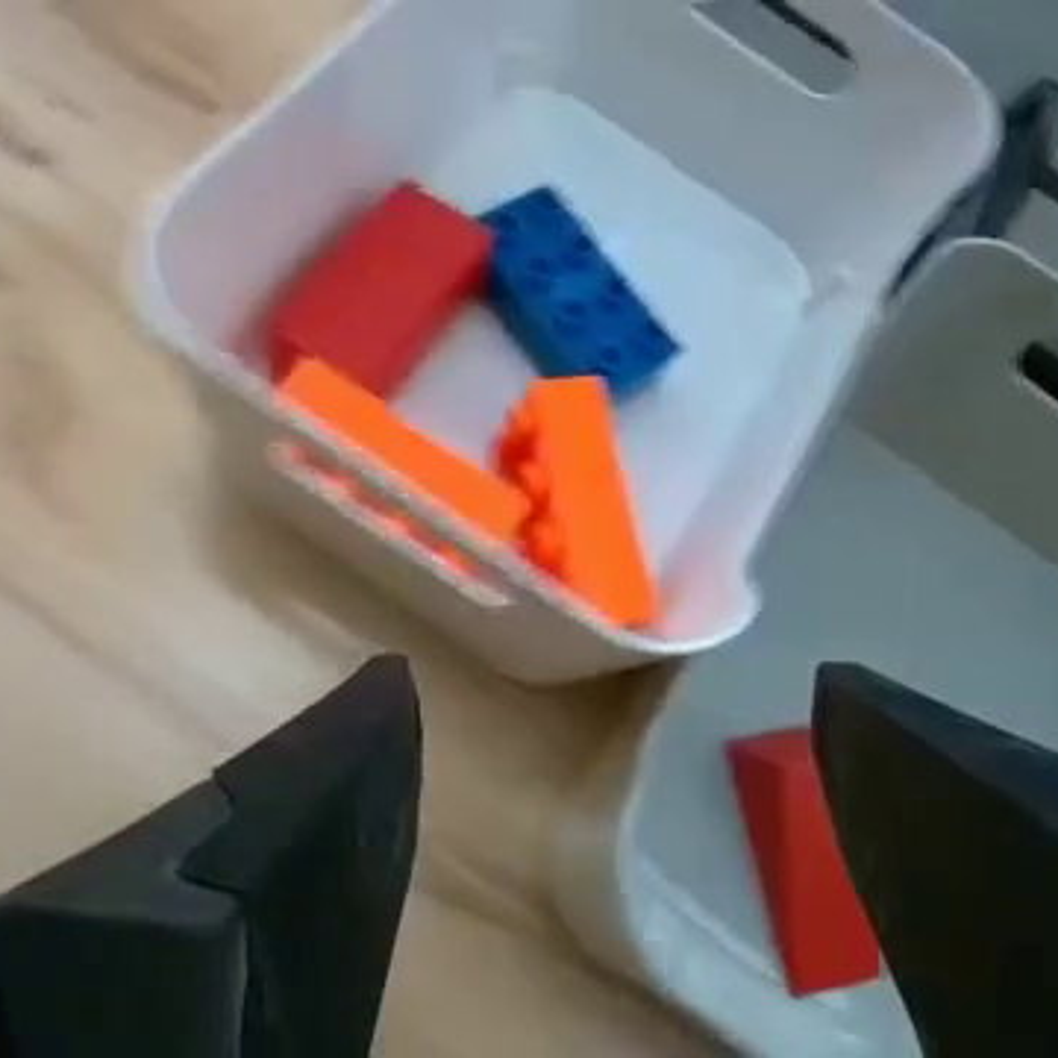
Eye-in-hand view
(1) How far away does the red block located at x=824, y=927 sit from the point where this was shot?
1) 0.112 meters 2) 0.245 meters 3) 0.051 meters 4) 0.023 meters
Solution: 2)
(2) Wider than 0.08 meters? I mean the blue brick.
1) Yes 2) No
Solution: 2)
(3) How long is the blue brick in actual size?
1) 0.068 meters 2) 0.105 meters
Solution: 1)
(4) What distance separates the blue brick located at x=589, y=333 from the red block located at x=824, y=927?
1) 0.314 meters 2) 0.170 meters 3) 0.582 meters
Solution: 2)
